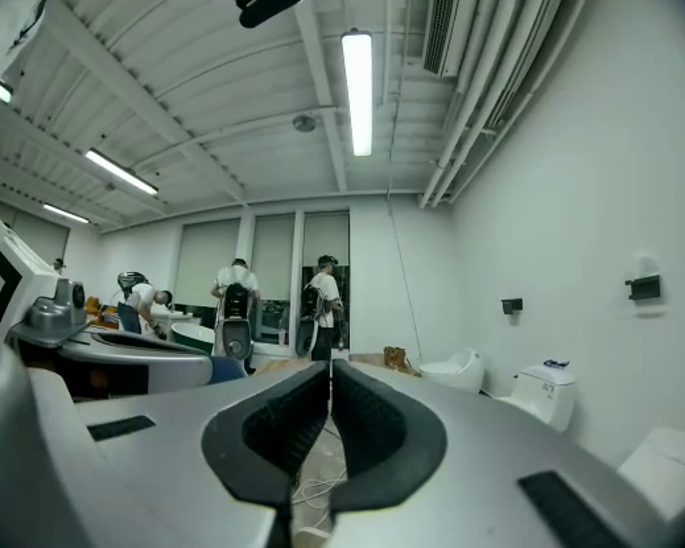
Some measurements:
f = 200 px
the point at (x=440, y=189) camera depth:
248 cm
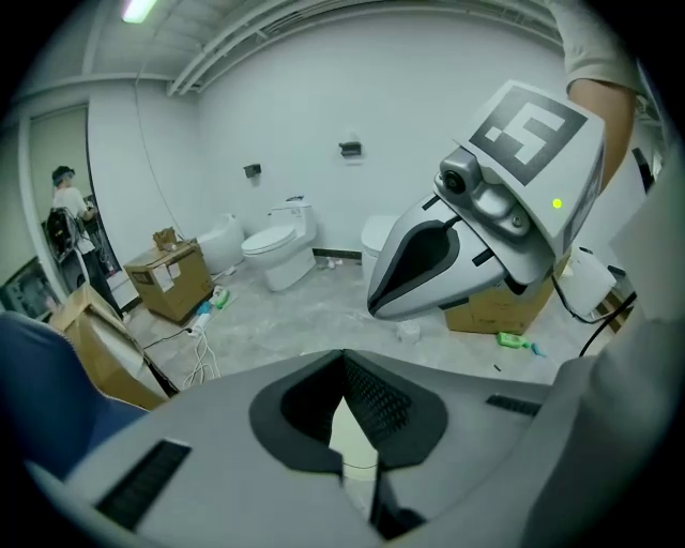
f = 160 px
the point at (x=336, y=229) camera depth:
175 cm
